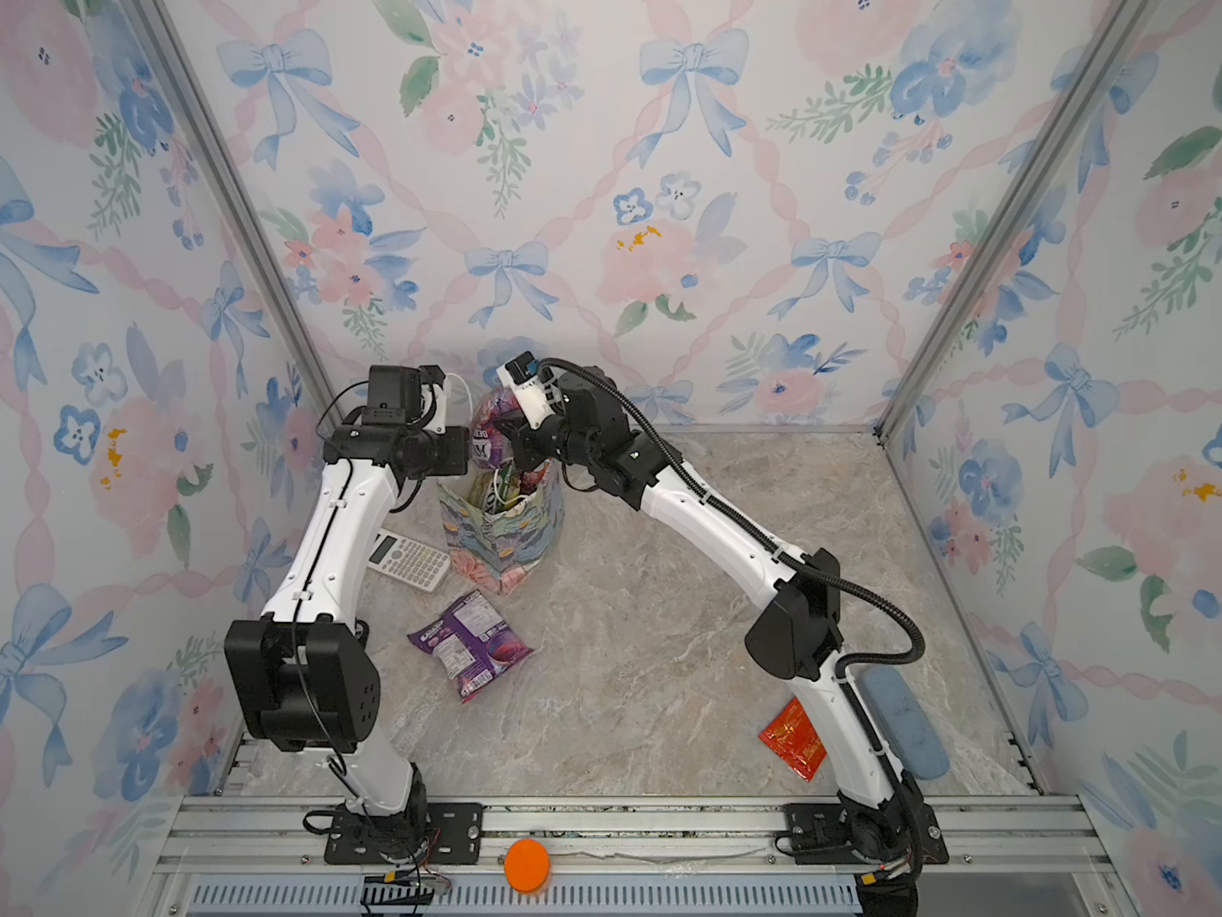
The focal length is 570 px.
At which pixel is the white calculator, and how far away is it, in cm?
(421, 565), 99.8 cm
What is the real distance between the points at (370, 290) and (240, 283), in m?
0.200
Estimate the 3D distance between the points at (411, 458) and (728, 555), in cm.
35.5
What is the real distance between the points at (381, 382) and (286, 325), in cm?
52.0
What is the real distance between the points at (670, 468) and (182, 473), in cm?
64.8
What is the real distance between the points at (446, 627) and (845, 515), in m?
0.763
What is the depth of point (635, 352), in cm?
112.0
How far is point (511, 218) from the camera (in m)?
0.927
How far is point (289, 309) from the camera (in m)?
1.010
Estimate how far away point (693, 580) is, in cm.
100.2
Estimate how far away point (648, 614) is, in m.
0.960
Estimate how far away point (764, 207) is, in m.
0.914
